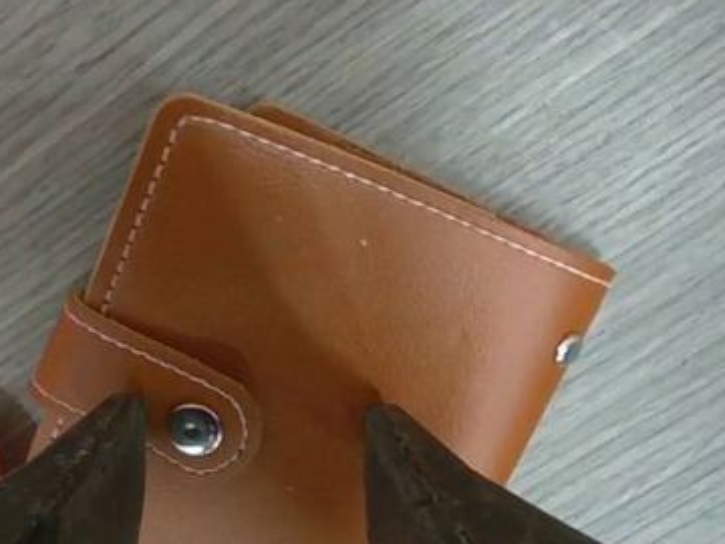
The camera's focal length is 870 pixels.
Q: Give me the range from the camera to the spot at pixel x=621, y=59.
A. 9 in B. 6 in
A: B
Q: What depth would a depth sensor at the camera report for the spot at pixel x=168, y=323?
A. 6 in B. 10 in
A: A
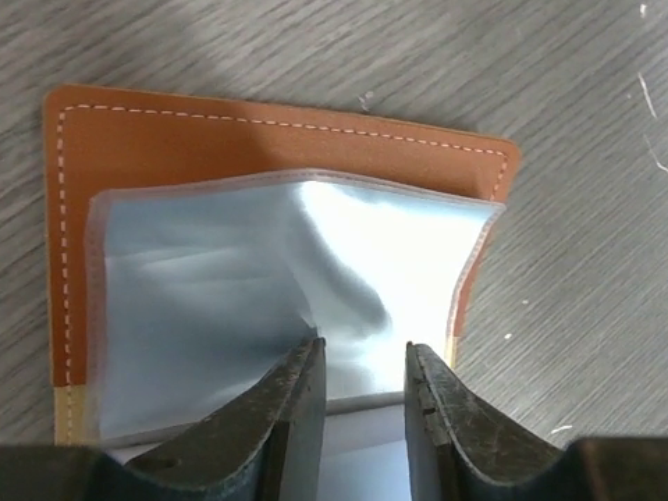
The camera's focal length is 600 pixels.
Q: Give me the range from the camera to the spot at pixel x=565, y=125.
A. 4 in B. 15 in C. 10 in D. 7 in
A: D
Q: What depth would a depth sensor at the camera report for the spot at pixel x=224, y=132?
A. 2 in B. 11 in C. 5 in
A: C
